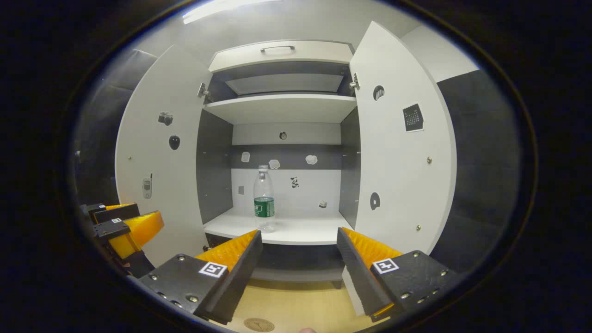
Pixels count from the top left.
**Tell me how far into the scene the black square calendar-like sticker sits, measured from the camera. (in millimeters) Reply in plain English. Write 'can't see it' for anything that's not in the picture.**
The distance from the camera to the black square calendar-like sticker comes out to 151 millimetres.

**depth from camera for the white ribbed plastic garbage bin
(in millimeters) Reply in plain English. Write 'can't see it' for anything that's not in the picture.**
can't see it

